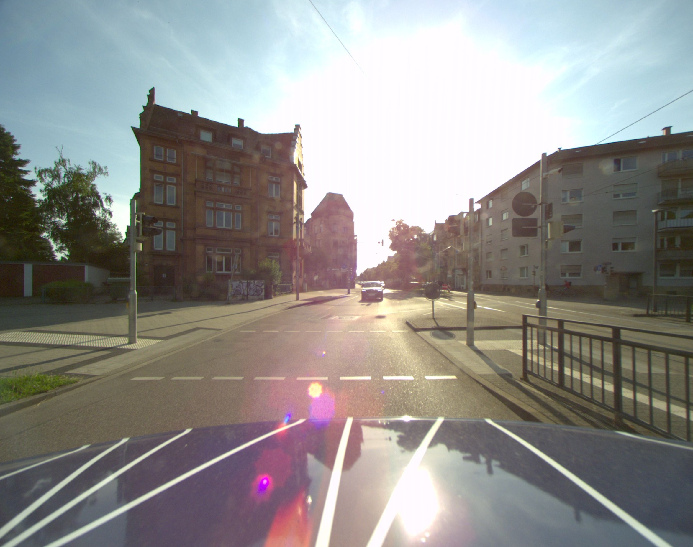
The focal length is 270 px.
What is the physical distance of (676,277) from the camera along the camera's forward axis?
88.5 ft

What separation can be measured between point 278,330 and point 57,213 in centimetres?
3648

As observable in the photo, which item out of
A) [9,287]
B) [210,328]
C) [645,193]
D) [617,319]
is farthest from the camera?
[645,193]

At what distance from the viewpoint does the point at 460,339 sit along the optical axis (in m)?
8.05

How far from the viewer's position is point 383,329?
9.97m

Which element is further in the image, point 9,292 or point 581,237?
point 581,237

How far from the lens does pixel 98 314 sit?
12.6 meters

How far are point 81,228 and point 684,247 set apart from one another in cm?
6524

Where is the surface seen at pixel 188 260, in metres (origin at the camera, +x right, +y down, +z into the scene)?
(-12.88, -1.01, 22.14)

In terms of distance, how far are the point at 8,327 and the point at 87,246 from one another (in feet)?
119

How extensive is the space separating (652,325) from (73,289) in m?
28.0

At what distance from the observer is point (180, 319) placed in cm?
1075

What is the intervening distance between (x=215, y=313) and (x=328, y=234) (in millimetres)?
47044

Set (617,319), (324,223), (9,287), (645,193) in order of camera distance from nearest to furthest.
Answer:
(617,319) < (9,287) < (645,193) < (324,223)

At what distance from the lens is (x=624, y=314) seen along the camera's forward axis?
13.7 meters

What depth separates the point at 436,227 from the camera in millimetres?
72246

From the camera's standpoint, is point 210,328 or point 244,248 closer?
point 210,328

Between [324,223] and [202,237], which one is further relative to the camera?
[324,223]

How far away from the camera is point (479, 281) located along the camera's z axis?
46.7 m

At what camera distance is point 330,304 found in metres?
18.8

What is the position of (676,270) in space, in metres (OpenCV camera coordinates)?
(33.78, -0.25, 26.99)

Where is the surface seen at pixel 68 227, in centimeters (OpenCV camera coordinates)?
(-3120, -512, 3090)

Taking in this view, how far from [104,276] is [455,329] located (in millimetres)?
27805
